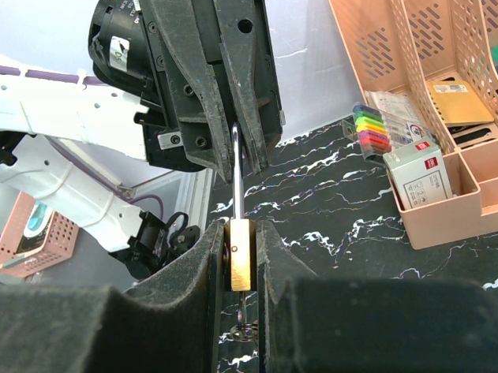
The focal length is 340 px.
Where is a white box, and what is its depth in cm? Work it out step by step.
Location: (419, 174)
Edge pixels: (408, 144), (431, 203)
Size in the image = √((431 − 408)² + (203 − 144)²) = 63 px
Physical size ≈ 7.6 cm
Distance from the camera = focal length × physical size ÷ size in the image = 340 × 7.6 ÷ 63 = 41.0 cm
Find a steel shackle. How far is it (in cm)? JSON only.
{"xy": [237, 172], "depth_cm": 13.6}
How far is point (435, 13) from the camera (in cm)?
52.4
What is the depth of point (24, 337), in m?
0.030
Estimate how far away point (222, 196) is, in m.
0.702
